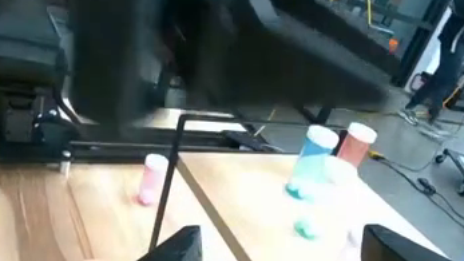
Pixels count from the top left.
The approach depth from the fingertips to the white cap at pixel x=321, y=134 is about 0.262 metres.
To grasp the white cap at pixel x=321, y=134, the jaws have to slide right.
